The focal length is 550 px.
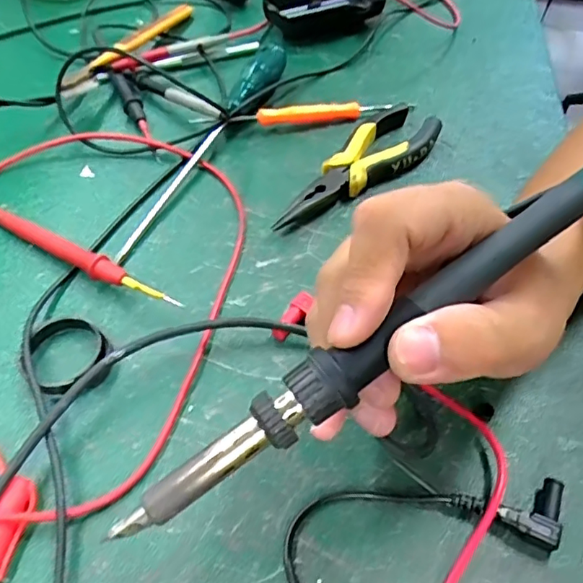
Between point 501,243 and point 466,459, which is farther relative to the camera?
point 466,459

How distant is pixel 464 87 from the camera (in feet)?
1.47

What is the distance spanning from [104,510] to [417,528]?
13.7 cm

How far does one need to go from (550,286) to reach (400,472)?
0.11m

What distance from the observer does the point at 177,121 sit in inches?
16.34

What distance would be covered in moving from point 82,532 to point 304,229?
0.21 m

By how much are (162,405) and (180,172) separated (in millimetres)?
171

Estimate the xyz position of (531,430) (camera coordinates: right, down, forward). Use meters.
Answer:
(0.118, 0.068, 0.269)

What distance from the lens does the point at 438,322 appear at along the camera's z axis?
0.17 metres

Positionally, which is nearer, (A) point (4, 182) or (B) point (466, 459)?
(B) point (466, 459)

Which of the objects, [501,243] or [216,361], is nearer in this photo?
[501,243]

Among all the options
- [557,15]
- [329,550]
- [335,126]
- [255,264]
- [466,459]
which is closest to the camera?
[329,550]

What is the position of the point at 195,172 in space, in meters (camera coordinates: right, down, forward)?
(-0.066, -0.082, 0.376)

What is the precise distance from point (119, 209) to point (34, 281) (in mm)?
71

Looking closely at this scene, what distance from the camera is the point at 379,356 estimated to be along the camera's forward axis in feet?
0.59

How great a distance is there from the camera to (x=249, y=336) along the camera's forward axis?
0.30m

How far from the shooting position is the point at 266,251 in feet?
1.10

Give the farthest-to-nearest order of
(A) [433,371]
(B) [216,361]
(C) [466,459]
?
(B) [216,361] → (C) [466,459] → (A) [433,371]

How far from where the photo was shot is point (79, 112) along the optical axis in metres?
0.42

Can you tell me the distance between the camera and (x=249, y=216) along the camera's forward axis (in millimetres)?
354

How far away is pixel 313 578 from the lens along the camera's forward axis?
226mm

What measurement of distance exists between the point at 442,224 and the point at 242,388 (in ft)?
0.47

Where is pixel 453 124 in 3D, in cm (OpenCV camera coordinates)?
(12.3, -12.7, 41.4)
